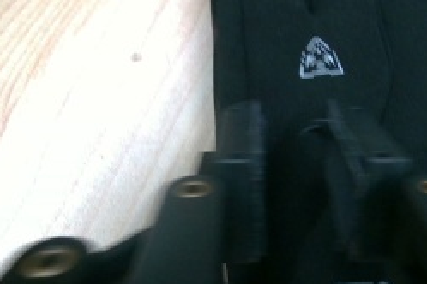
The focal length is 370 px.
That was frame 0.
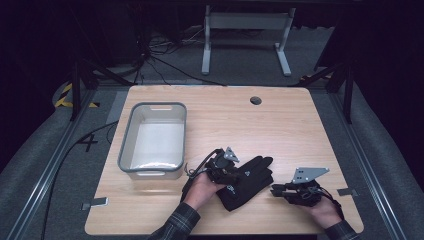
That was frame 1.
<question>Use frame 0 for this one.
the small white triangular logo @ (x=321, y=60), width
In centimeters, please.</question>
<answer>1.3 centimetres</answer>
